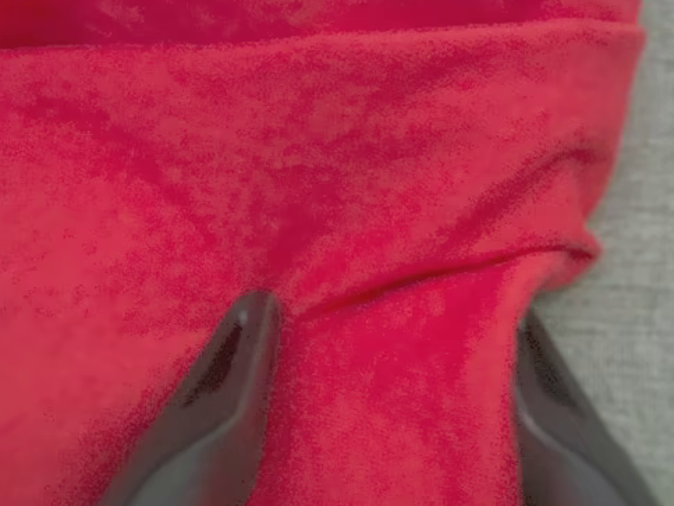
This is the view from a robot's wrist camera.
1. Depth of point (31, 124) minus depth of point (141, 476) in mm? Digits only.
42
2. If I'm looking through this camera, how far away is point (163, 250) in mm? Digits only.
107
3. Based on this photo, what's the distance between point (432, 202) and point (163, 250) in mm? Digits only.
42
4. i need the depth for point (198, 117)
Give it in mm. Digits only.
103
5. Distance of point (664, 241) from the lens in mm? Digits only.
91
6. What's the distance to point (628, 315) from the camera position in mm? Digits only.
87
